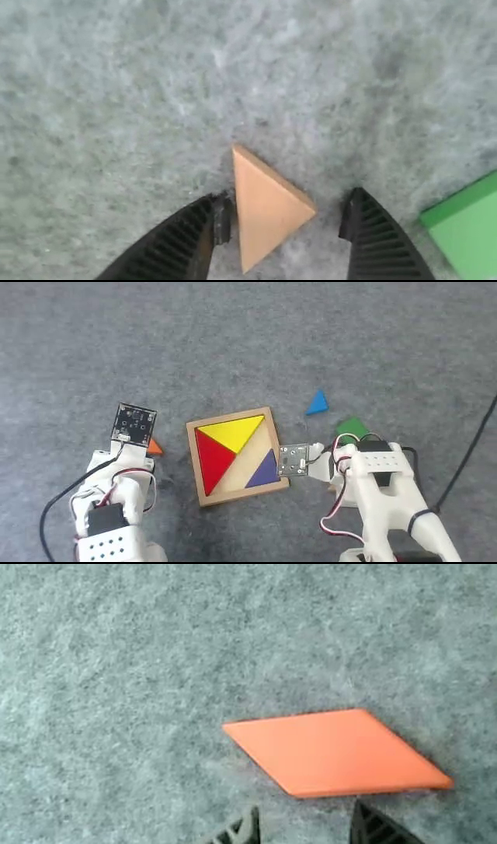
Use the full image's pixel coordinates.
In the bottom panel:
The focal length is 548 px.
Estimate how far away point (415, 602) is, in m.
0.170
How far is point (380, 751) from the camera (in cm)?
15.4
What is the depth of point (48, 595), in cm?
22.5
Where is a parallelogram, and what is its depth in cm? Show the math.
Position in the image: (335, 751)
Opposite edges: (335, 711), (341, 795)
Size in pixels = sqrt((341 - 335)^2 + (795 - 711)^2) = 84 px
Real size ≈ 2.5 cm
Distance = focal length * real size / size in pixels = 548 * 2.5 / 84 = 16.3 cm
